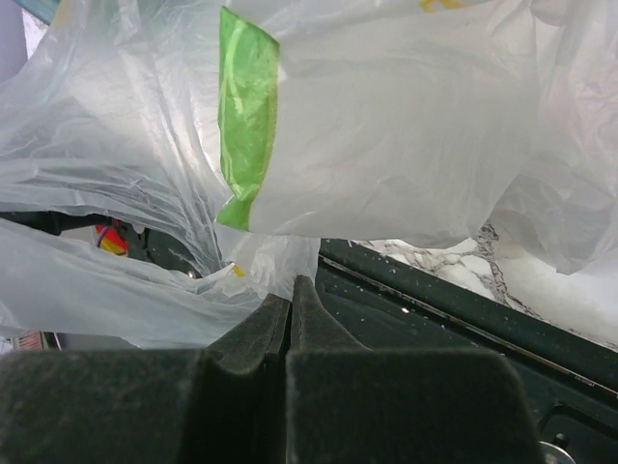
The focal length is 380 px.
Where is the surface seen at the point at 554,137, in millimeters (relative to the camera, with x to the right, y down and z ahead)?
(117, -46, 181)

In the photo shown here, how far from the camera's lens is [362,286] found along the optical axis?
277mm

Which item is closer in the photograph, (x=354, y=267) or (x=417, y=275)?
(x=417, y=275)

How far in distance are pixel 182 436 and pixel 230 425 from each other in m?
0.018

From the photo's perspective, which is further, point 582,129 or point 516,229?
point 516,229

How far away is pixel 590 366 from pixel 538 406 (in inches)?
1.48

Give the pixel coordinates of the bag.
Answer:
[406,126]

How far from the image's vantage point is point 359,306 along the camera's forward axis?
0.922 feet

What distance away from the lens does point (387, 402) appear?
3.1 cm

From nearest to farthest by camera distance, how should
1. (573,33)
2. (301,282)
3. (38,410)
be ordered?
1. (38,410)
2. (301,282)
3. (573,33)

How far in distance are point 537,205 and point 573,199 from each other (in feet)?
0.051

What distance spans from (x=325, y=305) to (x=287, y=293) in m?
0.184

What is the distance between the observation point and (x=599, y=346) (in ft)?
0.640

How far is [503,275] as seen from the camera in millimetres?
213

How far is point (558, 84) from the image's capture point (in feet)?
0.581

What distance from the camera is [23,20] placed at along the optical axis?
1.835ft

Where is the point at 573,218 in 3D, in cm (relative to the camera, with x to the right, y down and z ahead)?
(12.9, -0.7, 18.5)

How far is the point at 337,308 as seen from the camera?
29.4 cm
